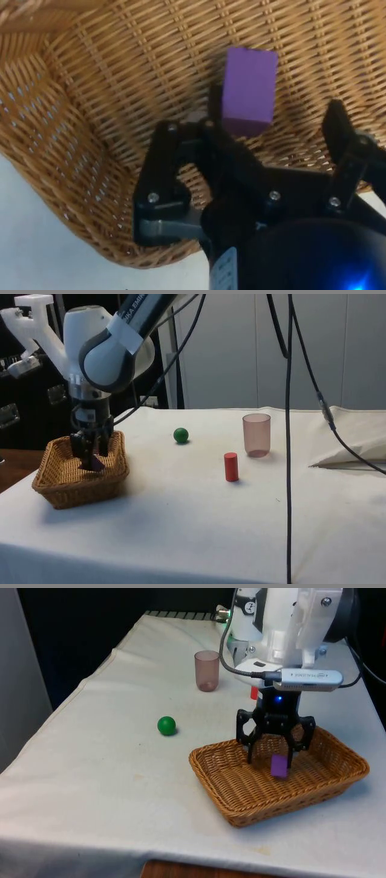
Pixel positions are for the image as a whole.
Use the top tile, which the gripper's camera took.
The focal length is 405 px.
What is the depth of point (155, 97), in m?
0.271
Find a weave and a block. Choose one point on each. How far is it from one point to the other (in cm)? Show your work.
Weave: pixel (100, 99), depth ≈ 27.0 cm
Block: pixel (249, 89), depth ≈ 22.7 cm
Gap in the image plane ≈ 9.5 cm
Depth gap = 27.0 − 22.7 = 4.3 cm
Distance = √(gap in the image plane² + depth gap²) = √(9.5² + 4.3²) = 10.4 cm
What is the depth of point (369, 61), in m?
0.267
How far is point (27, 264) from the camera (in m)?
0.355
